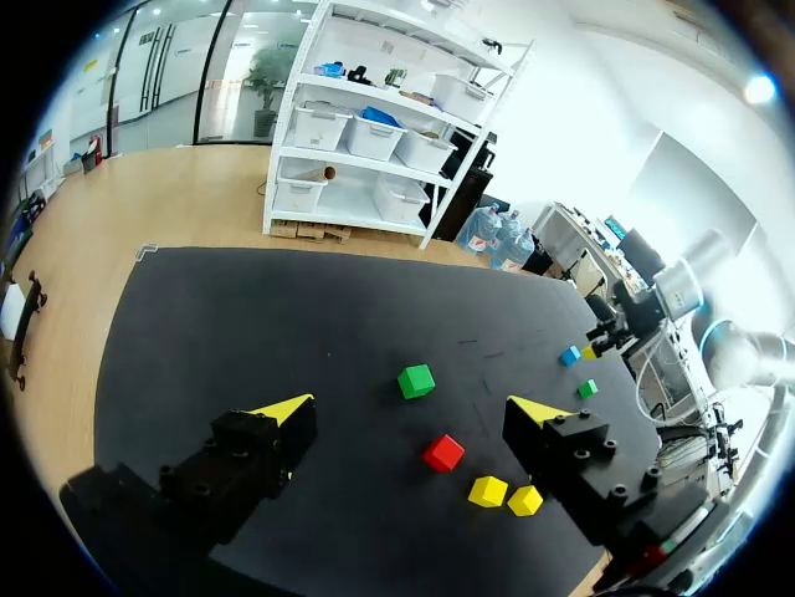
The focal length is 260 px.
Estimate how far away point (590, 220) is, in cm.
216.7
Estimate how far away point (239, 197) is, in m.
1.53
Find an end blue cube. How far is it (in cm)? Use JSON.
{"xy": [569, 357], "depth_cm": 47.6}
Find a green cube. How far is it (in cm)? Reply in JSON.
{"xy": [415, 379], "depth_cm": 29.4}
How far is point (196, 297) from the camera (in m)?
0.26
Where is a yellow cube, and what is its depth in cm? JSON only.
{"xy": [487, 494], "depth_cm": 22.2}
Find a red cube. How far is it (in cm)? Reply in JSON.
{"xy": [442, 454], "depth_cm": 24.2}
